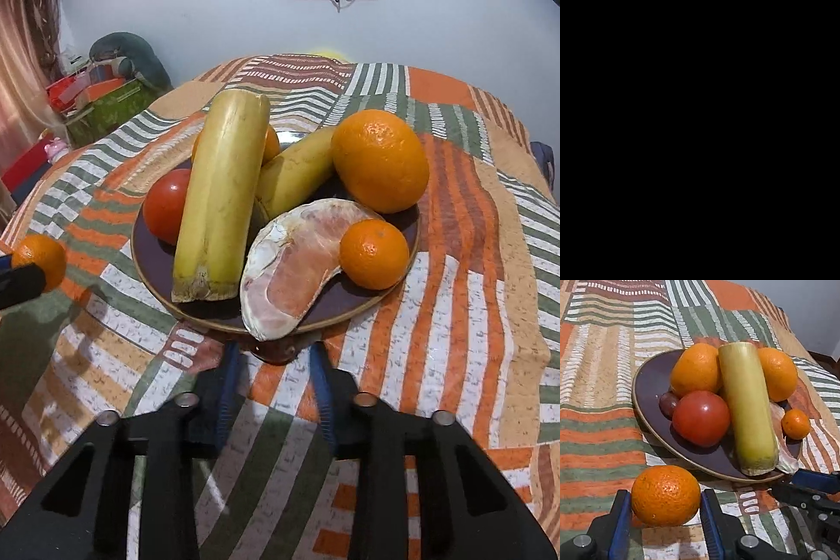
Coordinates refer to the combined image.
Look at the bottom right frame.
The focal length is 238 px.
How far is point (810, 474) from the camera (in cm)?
19.6
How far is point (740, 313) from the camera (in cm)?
43.5
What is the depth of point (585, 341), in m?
0.297
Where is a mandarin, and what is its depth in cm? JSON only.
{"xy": [665, 496], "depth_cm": 10.7}
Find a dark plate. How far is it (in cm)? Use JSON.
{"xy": [651, 380], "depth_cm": 24.8}
